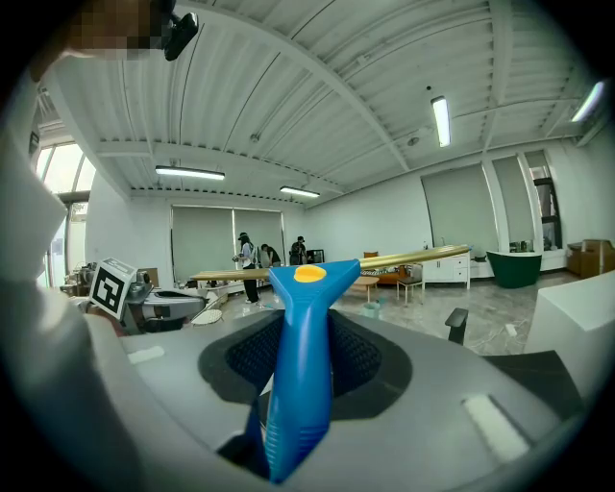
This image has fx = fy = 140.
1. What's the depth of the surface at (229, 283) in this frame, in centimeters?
357.3 centimeters
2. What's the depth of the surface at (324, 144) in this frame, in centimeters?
225.7 centimeters
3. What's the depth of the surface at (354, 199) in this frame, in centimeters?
425.5 centimeters
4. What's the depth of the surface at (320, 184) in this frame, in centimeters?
358.5 centimeters
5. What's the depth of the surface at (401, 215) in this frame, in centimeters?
328.4 centimeters
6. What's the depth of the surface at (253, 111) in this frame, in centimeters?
140.4 centimeters
